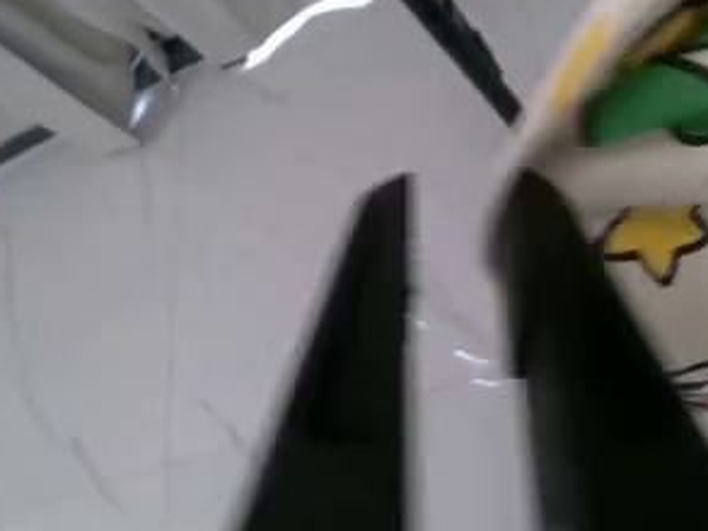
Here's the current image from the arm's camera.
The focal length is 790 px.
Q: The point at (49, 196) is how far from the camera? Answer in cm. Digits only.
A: 191.7
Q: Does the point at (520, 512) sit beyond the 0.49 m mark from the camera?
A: yes
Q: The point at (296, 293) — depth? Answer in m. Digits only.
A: 1.409
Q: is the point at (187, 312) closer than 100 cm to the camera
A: no
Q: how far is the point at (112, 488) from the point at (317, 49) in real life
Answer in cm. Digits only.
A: 93.6
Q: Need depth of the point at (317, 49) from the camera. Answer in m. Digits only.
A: 1.604
